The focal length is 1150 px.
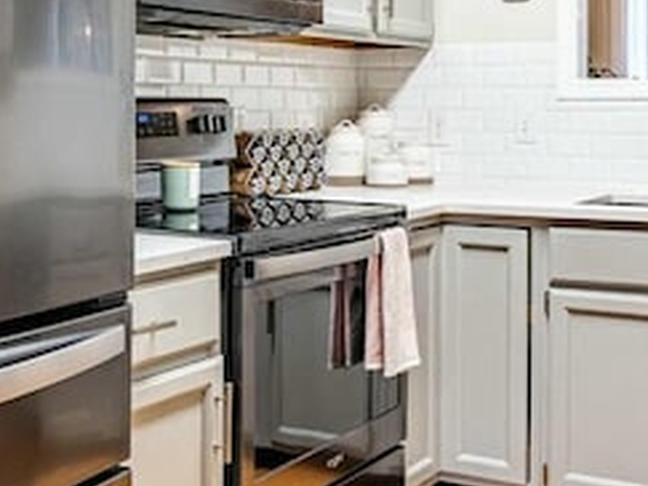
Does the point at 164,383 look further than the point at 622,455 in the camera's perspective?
No

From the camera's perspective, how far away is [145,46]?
10.1 feet

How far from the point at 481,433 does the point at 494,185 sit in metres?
0.91

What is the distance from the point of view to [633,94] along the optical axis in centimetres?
363

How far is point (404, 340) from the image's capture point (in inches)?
111

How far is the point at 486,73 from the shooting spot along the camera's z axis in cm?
387

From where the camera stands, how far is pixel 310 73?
3.81 m

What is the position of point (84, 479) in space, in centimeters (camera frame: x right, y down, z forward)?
(-35, 34, 177)

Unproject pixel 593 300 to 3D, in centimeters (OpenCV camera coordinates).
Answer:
(72, 15, 306)

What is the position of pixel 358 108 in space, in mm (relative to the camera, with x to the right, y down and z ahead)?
(126, -484, 4102)

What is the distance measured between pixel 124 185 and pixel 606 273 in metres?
1.65

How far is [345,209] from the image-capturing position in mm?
2771

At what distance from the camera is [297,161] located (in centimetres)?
354

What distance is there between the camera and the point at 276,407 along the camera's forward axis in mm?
2454

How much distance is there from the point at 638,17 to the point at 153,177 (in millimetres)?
3072

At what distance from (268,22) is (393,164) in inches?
41.7

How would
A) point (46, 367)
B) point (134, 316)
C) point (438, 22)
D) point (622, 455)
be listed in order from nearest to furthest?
point (46, 367)
point (134, 316)
point (622, 455)
point (438, 22)

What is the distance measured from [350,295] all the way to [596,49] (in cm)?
215

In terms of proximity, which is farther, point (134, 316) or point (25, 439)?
point (134, 316)

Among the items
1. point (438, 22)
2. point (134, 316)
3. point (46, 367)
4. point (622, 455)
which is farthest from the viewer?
point (438, 22)

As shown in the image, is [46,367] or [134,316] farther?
[134,316]

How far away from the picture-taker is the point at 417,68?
13.1ft

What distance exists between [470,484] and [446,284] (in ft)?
1.91
